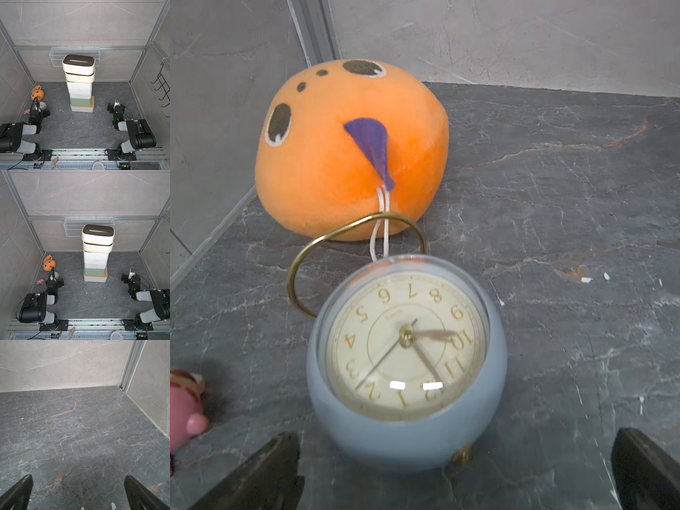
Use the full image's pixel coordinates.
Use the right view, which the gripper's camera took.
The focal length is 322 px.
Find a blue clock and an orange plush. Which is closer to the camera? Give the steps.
Blue clock: at (407, 362), depth ≈ 12.9 cm
Orange plush: at (352, 149), depth ≈ 16.1 cm
Depths: 12.9 < 16.1
Answer: blue clock
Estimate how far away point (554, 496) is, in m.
0.138
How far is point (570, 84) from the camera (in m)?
0.405
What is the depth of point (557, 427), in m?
0.155
